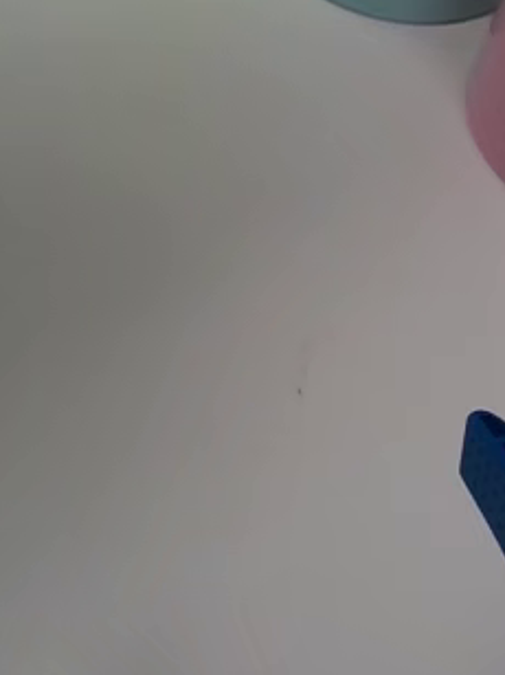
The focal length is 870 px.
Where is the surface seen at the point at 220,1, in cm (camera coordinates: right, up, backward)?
(-1.5, 16.9, -41.9)

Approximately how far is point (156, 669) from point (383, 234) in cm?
18.7

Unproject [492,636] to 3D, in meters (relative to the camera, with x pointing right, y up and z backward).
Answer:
(0.073, -0.090, -0.292)

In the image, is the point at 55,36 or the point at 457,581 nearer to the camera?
the point at 457,581

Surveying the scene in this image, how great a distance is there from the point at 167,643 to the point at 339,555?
61 mm

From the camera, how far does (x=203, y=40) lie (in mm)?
403

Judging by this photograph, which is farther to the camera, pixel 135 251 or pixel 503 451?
pixel 135 251

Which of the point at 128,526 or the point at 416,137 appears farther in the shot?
the point at 416,137

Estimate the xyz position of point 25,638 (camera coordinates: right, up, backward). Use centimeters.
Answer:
(-6.9, -9.0, -26.9)

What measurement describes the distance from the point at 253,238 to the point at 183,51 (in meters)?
0.11

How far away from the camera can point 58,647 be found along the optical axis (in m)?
0.27

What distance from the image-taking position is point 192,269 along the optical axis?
0.34 meters

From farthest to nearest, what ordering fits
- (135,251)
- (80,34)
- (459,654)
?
(80,34), (135,251), (459,654)

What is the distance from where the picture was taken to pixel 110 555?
0.937ft

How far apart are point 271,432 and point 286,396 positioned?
0.051ft

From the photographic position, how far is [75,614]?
0.28 meters

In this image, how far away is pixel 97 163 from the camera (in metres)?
0.36

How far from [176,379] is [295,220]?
8.8cm

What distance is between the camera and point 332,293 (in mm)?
346

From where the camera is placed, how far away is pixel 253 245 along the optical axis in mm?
351

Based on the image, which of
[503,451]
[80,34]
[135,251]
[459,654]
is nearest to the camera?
[503,451]

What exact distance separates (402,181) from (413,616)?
17.8cm

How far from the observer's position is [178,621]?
0.28 metres
